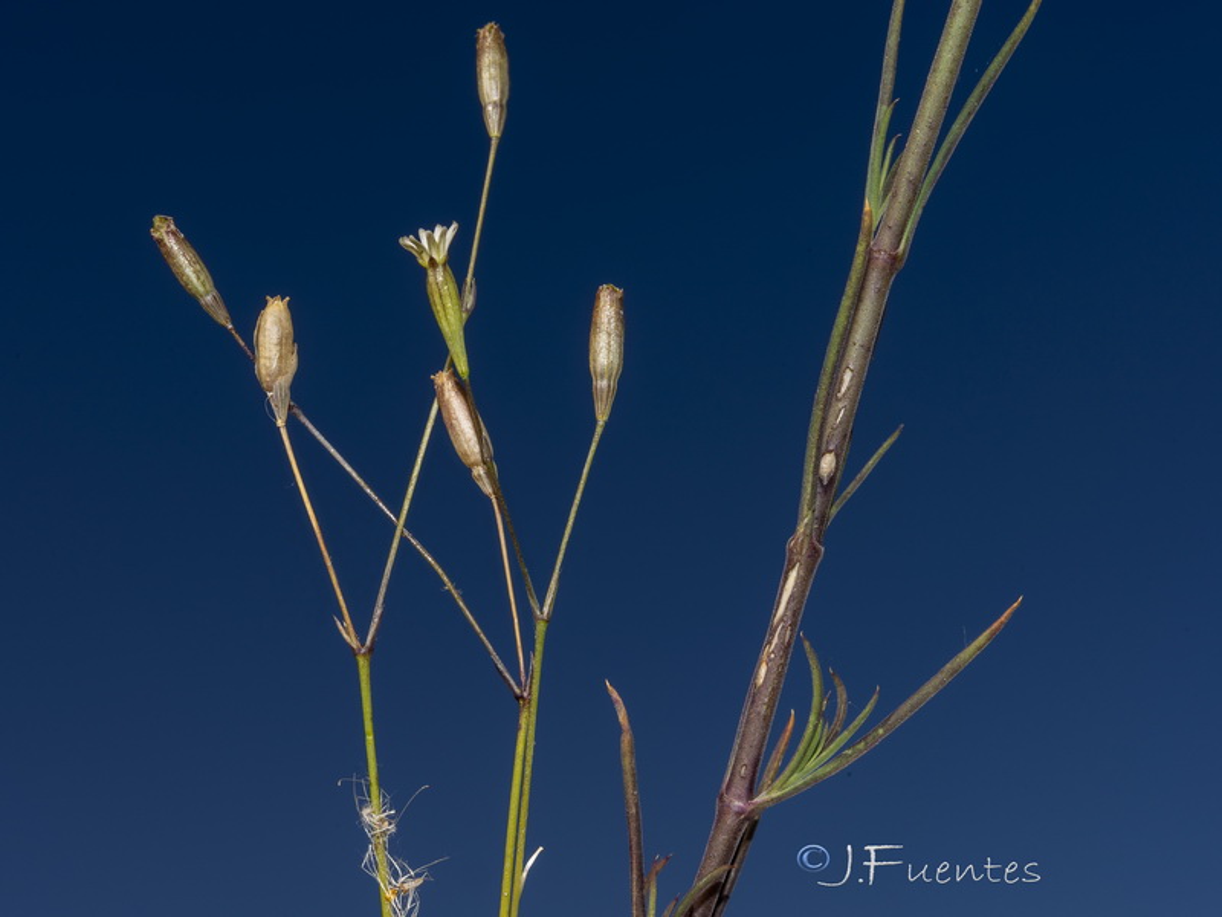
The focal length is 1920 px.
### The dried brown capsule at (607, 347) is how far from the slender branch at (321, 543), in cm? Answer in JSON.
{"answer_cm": 3.1}

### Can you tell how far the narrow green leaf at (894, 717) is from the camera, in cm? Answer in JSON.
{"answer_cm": 16.0}

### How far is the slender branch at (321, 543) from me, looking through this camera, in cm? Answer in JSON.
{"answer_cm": 16.2}

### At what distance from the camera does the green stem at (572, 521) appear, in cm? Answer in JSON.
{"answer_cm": 16.2}

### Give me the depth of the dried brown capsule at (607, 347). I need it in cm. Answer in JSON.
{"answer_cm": 17.1}

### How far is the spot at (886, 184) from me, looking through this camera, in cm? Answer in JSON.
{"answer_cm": 16.2}

